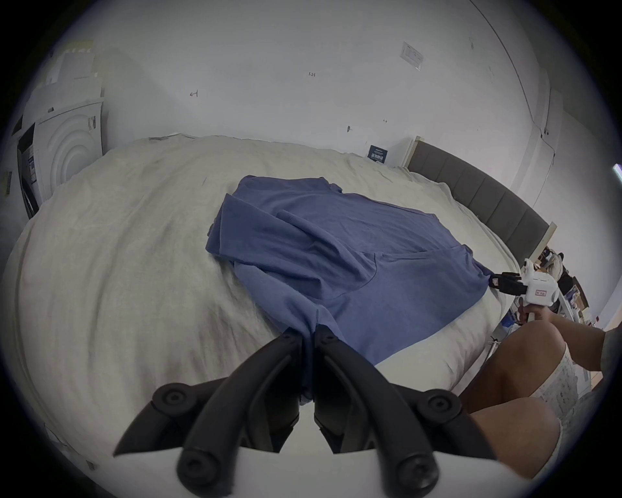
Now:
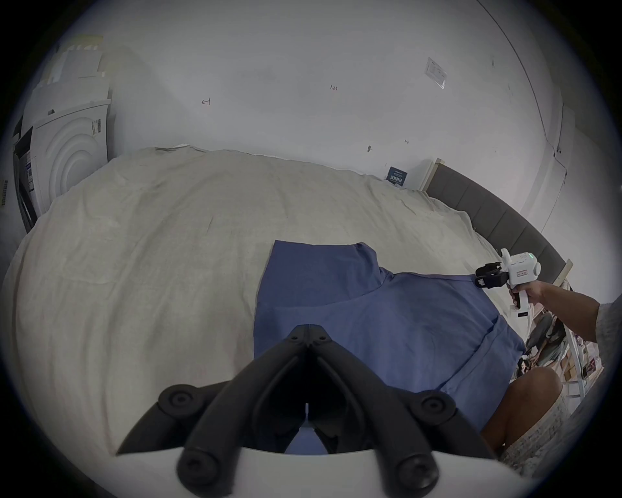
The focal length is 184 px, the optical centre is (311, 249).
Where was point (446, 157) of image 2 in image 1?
[425, 134]
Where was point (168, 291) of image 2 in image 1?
[170, 221]
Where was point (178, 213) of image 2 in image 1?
[177, 177]
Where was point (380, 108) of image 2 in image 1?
[357, 90]
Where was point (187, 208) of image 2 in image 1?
[185, 173]
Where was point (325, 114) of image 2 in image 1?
[304, 99]
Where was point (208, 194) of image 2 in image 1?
[201, 164]
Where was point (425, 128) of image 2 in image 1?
[403, 108]
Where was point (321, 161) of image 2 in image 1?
[303, 142]
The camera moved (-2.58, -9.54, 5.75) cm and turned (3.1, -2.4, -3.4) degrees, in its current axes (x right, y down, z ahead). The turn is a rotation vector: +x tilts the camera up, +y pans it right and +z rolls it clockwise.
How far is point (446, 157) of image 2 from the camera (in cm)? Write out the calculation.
Match in image 1: (425, 134)
Lens distortion: too large to triangulate
Estimated depth ≈ 113.9 cm
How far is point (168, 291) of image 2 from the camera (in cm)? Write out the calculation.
Match in image 1: (170, 221)
Lens distortion: too large to triangulate
Estimated depth ≈ 18.0 cm
